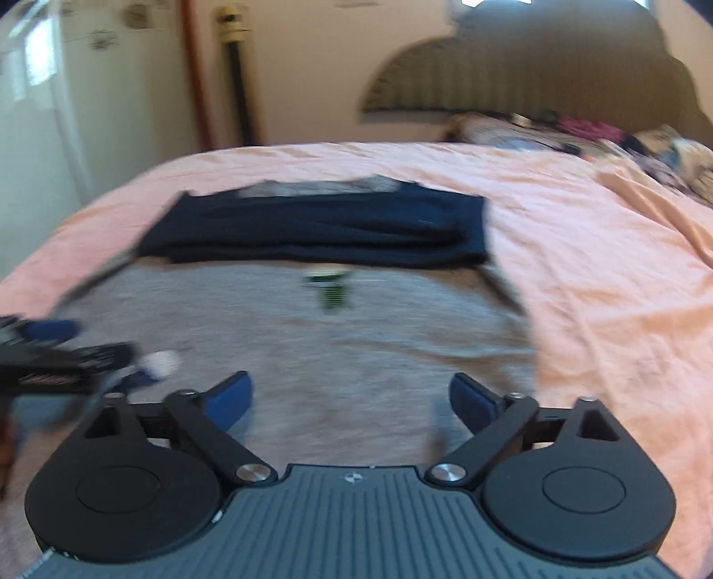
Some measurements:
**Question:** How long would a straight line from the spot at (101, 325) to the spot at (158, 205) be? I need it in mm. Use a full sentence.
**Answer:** A string stretched from the spot at (101, 325) to the spot at (158, 205) would measure 297 millimeters.

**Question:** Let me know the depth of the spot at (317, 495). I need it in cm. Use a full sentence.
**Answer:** In camera coordinates, the spot at (317, 495) has a depth of 5.1 centimeters.

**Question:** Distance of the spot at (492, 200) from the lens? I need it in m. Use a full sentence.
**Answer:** In camera coordinates, the spot at (492, 200) has a depth of 0.366 meters.

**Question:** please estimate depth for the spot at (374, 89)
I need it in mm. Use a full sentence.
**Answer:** From where the picture was taken, the spot at (374, 89) is about 1132 millimeters away.

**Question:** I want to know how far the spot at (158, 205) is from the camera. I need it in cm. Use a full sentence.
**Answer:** In camera coordinates, the spot at (158, 205) has a depth of 45.0 centimeters.

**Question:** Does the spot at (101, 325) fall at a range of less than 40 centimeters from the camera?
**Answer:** yes

